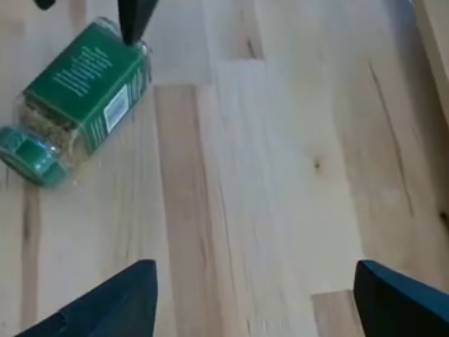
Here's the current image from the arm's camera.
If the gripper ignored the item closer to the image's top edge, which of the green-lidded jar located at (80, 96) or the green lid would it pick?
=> The green lid.
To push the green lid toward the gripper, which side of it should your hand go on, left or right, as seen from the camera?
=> Left.
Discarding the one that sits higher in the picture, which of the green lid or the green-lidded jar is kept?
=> The green lid.
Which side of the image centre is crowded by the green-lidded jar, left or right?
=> Left.
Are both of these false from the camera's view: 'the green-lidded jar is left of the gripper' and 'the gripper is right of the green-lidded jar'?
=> No.
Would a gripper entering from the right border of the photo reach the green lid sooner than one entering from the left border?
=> No.
